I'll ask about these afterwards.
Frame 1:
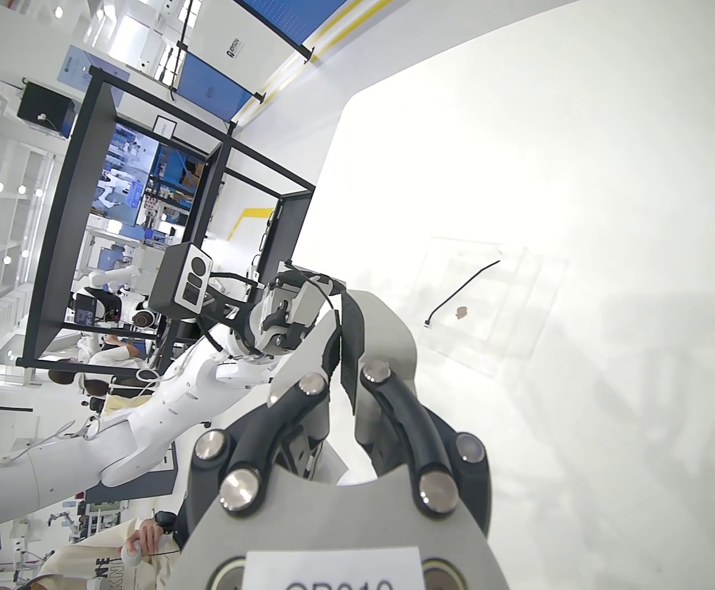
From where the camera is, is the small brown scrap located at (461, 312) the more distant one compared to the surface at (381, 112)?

No.

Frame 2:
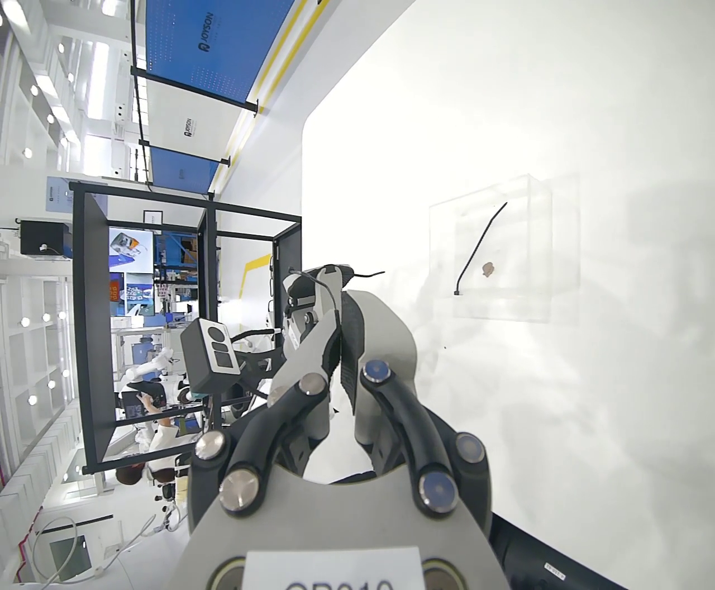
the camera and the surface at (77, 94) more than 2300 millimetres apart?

Yes.

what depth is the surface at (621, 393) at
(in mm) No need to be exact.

180

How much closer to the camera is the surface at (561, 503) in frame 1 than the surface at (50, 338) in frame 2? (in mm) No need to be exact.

3560

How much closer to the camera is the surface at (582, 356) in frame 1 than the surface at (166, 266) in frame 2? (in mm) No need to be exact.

3694

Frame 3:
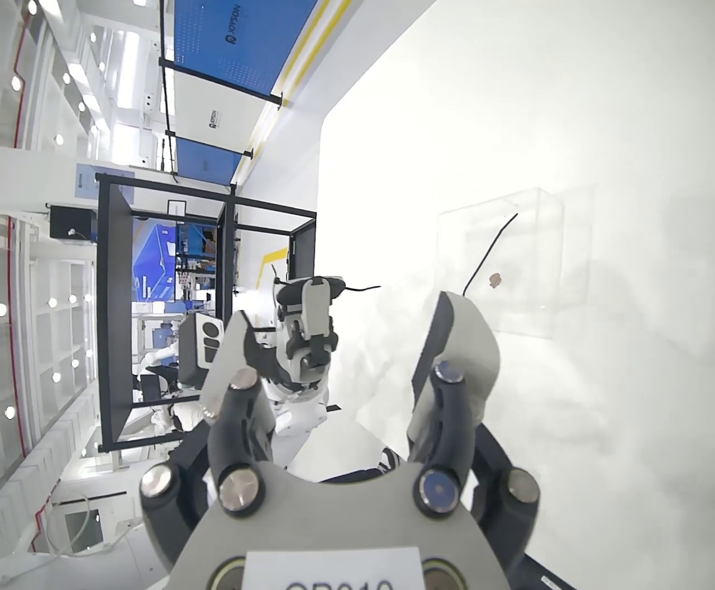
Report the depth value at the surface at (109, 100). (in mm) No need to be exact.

3502

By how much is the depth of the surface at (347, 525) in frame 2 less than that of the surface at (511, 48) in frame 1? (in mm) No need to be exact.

241

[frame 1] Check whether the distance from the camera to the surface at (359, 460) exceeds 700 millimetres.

No.

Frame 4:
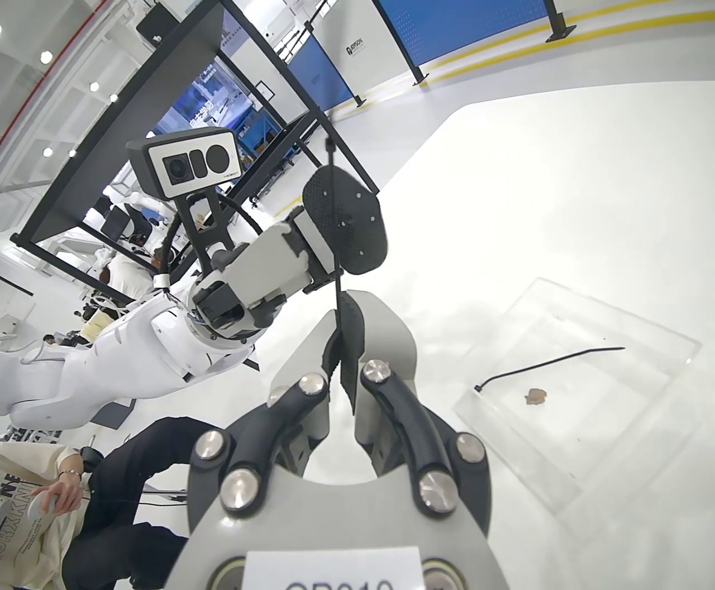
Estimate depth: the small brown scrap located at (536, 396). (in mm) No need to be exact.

186

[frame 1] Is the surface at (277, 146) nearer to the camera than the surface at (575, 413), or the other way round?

surface at (575, 413)

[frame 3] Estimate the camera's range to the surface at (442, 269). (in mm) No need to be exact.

314

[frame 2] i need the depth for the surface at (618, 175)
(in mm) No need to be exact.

176

